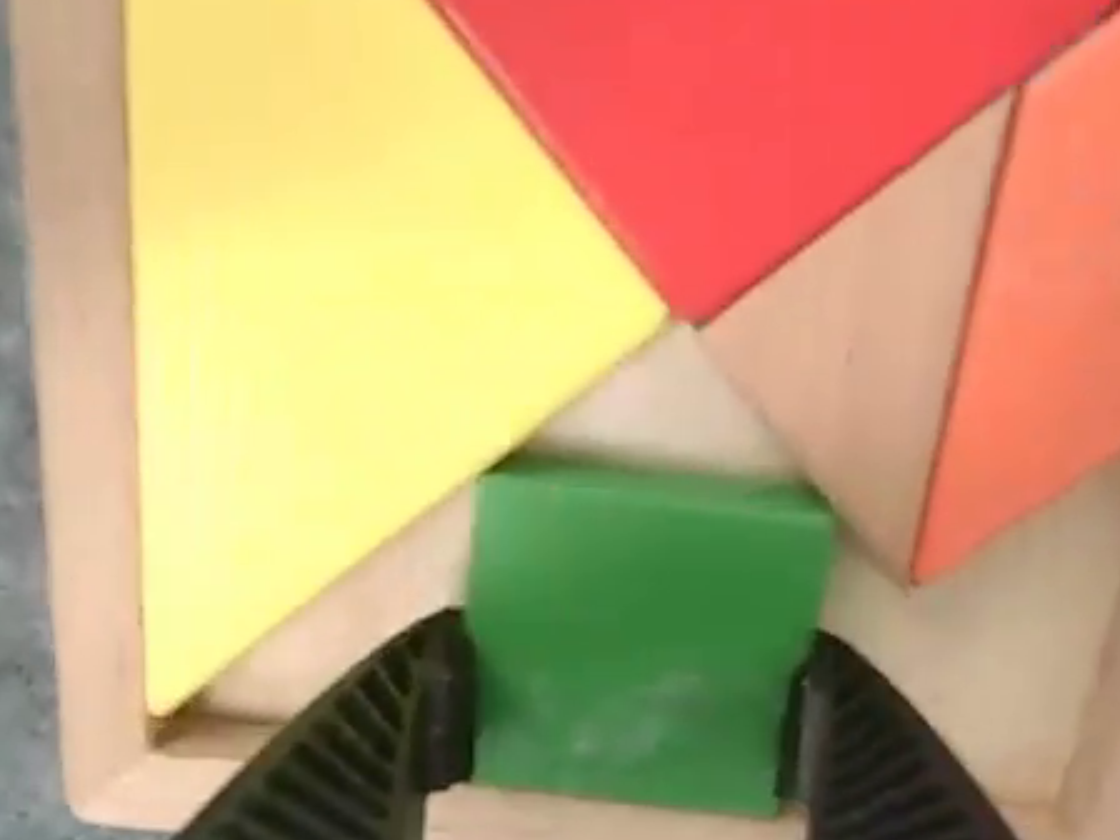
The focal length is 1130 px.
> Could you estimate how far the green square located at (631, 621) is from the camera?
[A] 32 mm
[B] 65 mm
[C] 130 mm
[C] 130 mm
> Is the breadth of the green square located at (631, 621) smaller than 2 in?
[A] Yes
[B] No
[A] Yes
